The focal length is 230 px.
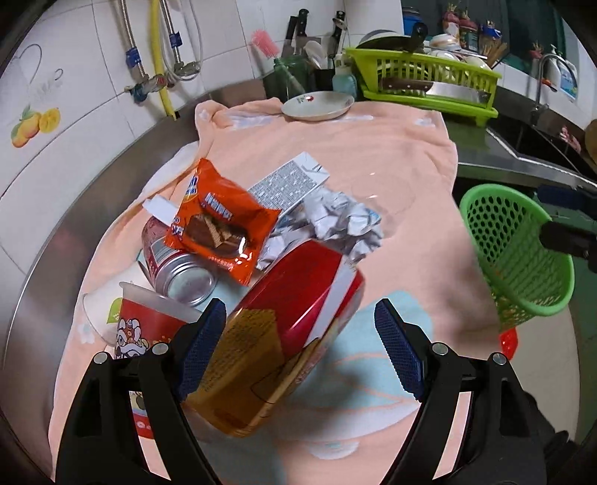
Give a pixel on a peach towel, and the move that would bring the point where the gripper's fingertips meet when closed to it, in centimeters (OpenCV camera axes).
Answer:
(373, 149), offset (12.5, -19.0, 22.5)

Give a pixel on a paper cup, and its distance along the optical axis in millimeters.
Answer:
(149, 321), 124 millimeters

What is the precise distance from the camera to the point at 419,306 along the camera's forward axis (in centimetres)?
17.8

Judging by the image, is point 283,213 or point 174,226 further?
point 283,213

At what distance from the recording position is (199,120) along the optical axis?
1.509 ft

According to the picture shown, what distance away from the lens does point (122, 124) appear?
29.4 centimetres

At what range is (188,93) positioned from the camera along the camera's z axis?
472mm

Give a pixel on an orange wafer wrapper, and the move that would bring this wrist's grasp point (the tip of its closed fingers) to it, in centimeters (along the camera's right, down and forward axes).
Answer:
(220, 231), offset (-5.8, -4.2, 3.2)

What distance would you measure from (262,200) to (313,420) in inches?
7.37

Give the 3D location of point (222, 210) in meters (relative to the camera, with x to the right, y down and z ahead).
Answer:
(-0.052, -0.021, 0.147)

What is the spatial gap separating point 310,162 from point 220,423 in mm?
241

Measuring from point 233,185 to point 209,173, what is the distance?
24mm

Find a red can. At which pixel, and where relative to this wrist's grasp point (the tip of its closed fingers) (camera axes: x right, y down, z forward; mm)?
(175,269), offset (-104, -11, 43)

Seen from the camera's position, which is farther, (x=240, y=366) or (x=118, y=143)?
(x=118, y=143)

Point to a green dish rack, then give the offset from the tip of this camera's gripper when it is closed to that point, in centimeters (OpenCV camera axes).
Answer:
[429, 75], offset (30.3, -42.3, 23.8)

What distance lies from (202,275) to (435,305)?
213 millimetres

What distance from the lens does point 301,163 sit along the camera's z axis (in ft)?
0.757

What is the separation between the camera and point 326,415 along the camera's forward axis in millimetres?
134

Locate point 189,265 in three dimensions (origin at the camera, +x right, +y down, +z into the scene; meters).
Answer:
(-0.095, 0.021, 0.181)

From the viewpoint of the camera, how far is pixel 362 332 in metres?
0.174

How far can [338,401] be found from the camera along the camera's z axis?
0.140 metres

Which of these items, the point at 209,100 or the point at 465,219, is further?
the point at 209,100

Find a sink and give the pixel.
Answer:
(541, 146)
